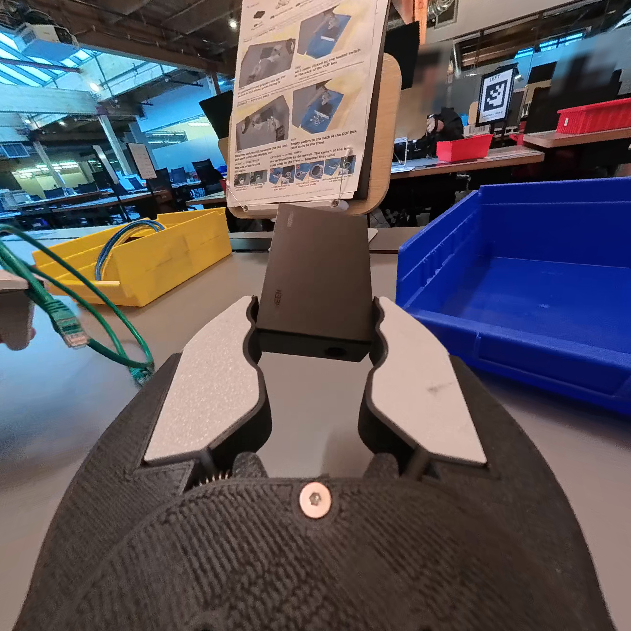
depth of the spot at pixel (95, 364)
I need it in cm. 32cm.
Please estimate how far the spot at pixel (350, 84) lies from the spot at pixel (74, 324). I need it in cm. 50cm.
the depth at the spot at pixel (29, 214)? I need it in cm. 374cm.
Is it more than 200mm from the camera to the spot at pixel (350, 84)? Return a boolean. True
